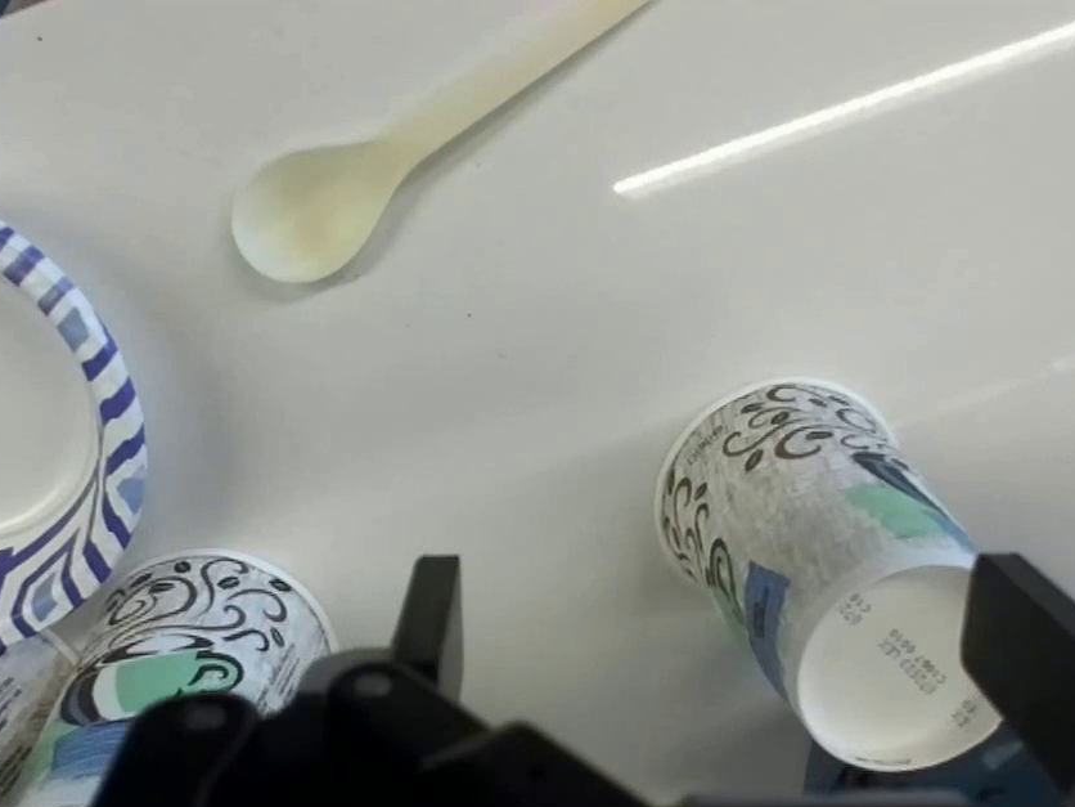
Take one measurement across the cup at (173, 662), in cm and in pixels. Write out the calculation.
Physical size: about 10.3 cm
Opposite edges: (28, 762), (293, 581)
Size in pixels = sqrt((293 - 28)^2 + (762 - 581)^2) = 321 px
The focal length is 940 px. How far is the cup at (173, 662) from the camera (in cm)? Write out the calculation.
Depth = focal length * physical size / size in pixels = 940 * 10.3 / 321 = 30.2 cm
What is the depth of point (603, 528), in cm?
33.9
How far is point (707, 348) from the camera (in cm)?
31.6
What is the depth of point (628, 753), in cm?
37.7
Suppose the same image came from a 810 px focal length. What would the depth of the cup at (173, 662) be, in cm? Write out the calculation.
Depth = focal length * physical size / size in pixels = 810 * 10.3 / 321 = 26.0 cm
